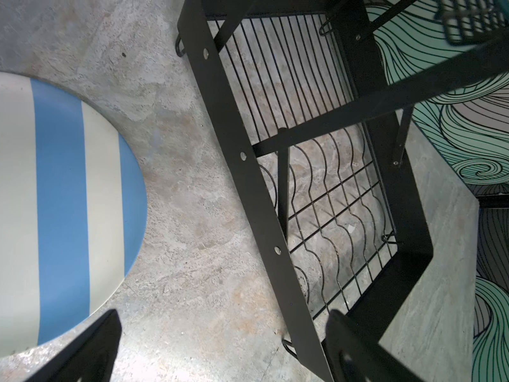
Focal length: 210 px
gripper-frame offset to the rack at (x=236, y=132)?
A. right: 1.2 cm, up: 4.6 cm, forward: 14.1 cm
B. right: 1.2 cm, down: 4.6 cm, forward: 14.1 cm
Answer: A
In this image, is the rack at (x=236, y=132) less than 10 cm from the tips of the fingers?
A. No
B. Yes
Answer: A
